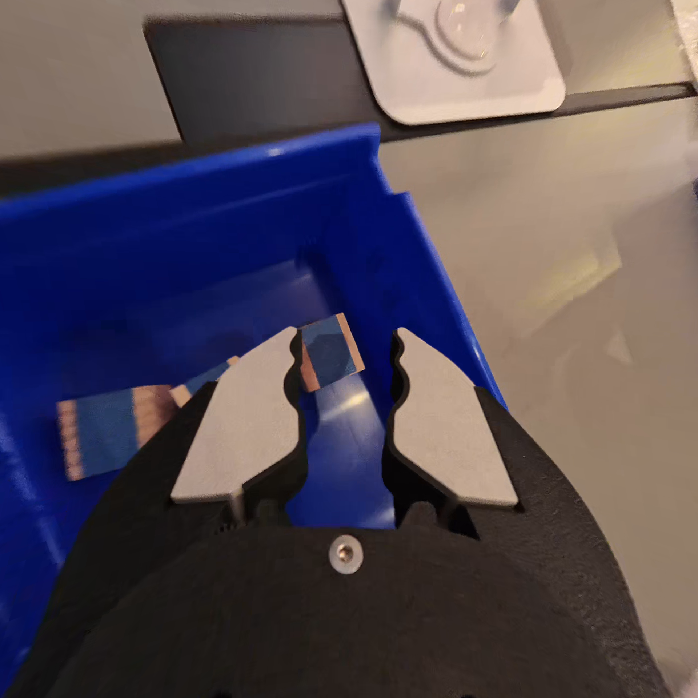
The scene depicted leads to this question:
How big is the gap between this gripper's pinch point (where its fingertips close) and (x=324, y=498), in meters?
0.133

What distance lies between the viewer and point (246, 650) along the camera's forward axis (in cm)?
3.9

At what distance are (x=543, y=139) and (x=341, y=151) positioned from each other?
0.964ft

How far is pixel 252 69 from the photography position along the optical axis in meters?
0.230

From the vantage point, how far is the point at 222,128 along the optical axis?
21.9 centimetres

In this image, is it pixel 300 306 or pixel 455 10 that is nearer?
pixel 300 306

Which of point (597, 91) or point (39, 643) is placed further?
point (597, 91)

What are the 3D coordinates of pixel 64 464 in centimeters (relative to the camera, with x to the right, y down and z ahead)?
(-14.4, 5.8, 14.8)

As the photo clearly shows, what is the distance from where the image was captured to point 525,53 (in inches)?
12.00

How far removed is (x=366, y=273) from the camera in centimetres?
18.6

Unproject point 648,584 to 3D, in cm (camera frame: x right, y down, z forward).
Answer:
(28.9, 22.7, 28.3)

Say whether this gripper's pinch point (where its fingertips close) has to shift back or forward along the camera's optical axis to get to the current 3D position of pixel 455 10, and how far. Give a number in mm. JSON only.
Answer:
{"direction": "forward", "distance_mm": 131}

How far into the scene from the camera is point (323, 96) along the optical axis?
0.800 ft

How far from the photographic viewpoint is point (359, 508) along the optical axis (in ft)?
0.707

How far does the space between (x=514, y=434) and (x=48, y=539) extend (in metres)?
0.191

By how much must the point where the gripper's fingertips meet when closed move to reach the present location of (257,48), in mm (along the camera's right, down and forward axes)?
(-72, -231, 89)

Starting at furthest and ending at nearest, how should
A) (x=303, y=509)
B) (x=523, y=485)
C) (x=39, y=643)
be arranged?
(x=303, y=509), (x=523, y=485), (x=39, y=643)

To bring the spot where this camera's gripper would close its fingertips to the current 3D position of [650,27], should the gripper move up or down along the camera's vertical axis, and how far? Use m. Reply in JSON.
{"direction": "up", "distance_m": 0.401}

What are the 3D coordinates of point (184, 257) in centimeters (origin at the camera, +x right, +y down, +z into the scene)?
(-9.0, -5.0, 16.1)

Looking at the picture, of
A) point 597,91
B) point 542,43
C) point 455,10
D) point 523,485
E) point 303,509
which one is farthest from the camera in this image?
point 597,91

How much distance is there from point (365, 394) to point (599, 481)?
0.250m

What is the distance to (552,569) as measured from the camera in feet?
0.170

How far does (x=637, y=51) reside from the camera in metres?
0.360

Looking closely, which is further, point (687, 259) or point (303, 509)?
point (687, 259)

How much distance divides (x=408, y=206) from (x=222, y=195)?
84mm

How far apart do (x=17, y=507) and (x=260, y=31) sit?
1.138 feet

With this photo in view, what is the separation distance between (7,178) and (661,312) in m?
0.579
